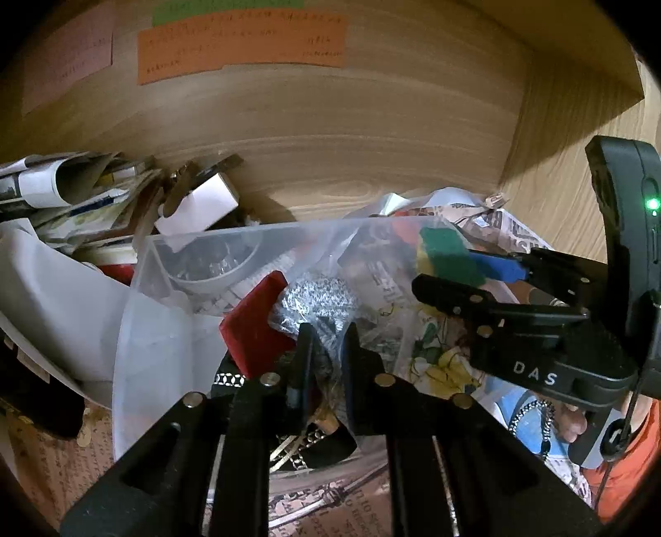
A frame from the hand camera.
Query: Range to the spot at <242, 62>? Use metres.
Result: 0.168 m
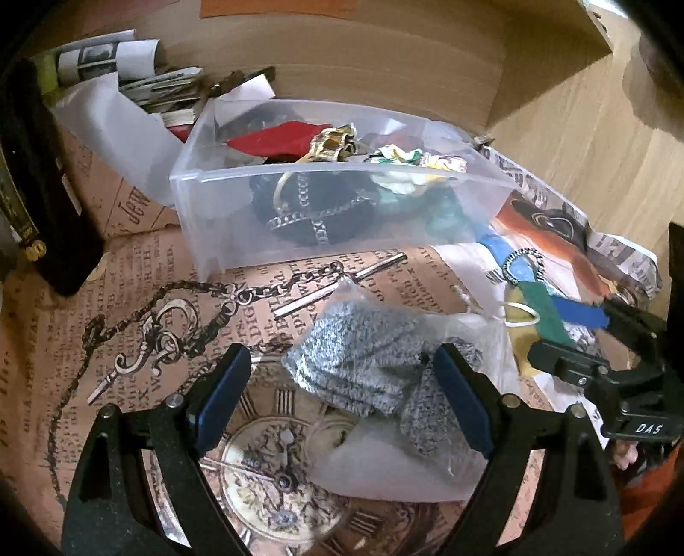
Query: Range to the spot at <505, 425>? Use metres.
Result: 0.059 m
